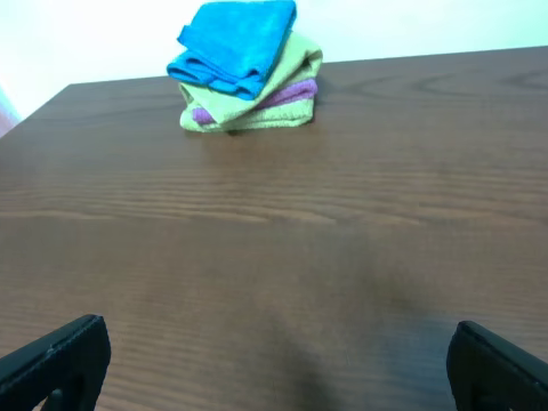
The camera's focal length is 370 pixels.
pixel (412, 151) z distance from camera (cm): 38
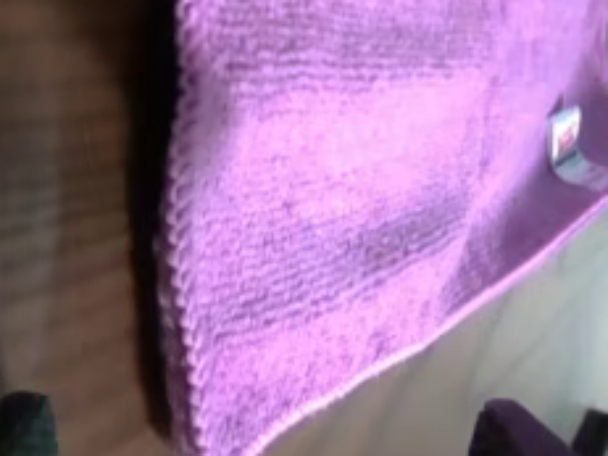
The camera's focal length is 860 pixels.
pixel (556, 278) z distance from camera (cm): 42
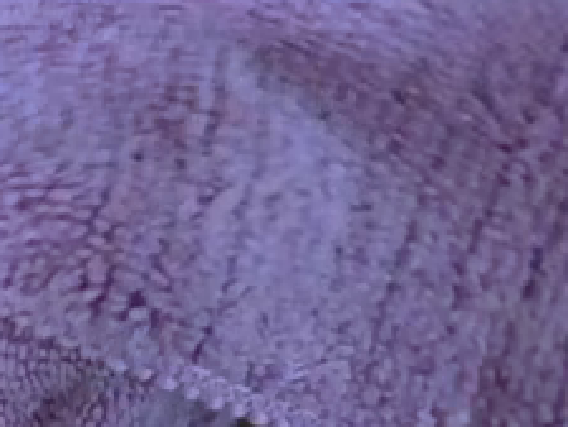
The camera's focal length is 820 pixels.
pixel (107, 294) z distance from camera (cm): 10
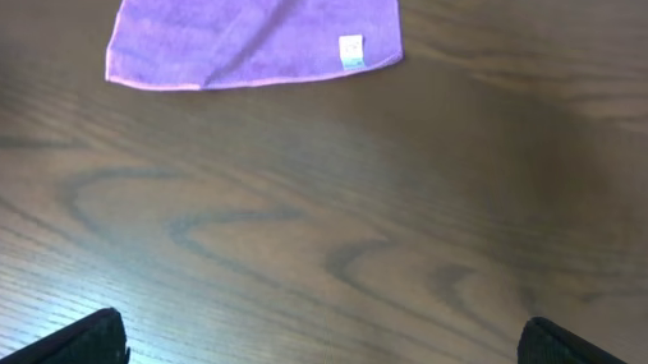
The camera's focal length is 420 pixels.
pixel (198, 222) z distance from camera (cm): 35
